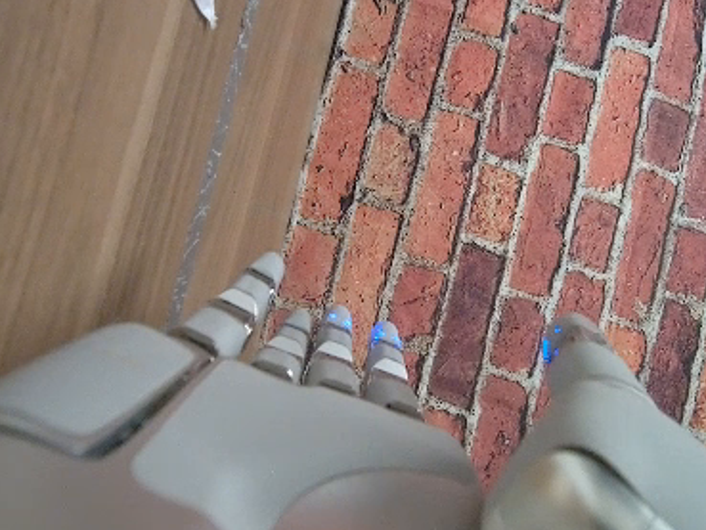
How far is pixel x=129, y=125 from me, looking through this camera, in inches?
About 7.2in from the camera.
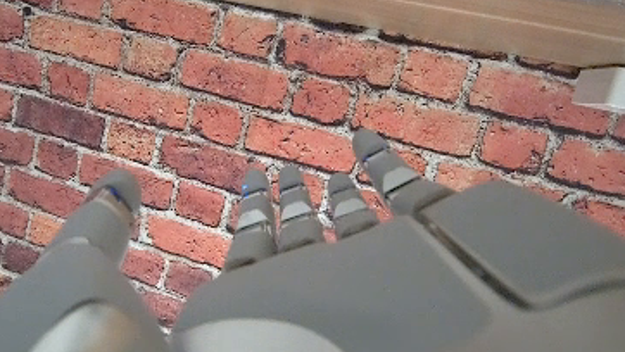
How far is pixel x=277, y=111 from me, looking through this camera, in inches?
About 24.3in from the camera.
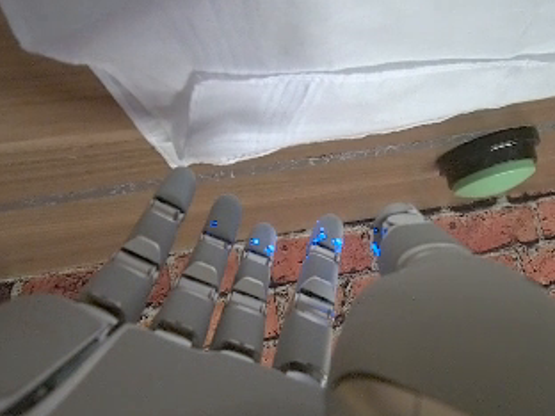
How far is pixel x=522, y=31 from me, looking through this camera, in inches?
About 8.1in from the camera.
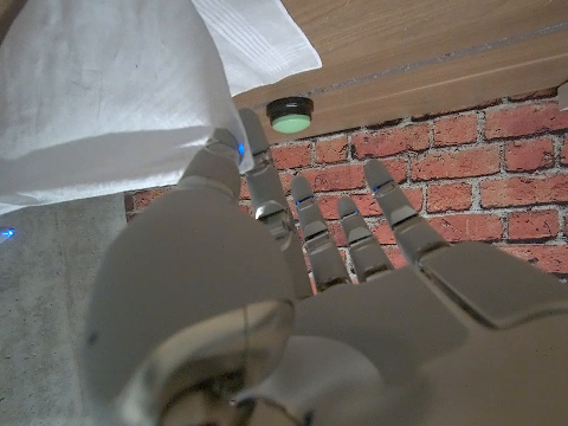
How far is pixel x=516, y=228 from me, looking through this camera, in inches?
About 22.0in from the camera.
